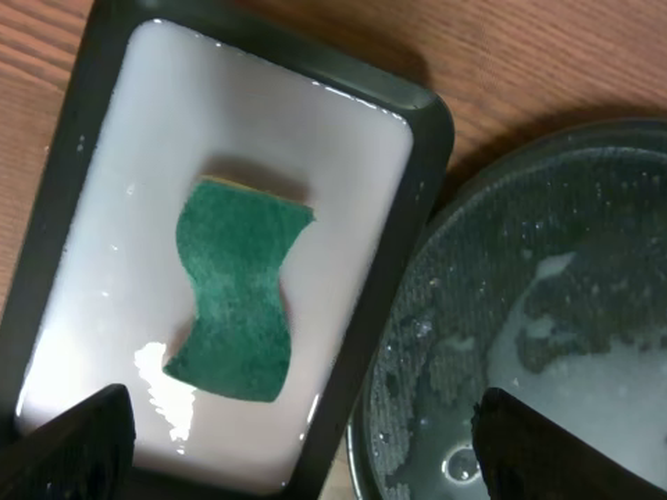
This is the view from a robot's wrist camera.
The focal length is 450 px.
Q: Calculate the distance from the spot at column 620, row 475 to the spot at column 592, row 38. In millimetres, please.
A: Somewhere around 308 millimetres.
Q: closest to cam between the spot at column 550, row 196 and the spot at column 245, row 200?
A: Going with the spot at column 245, row 200.
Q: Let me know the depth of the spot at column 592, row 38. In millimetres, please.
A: It's roughly 293 millimetres from the lens.
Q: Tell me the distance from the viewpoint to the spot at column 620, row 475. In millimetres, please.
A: 63 millimetres or so.
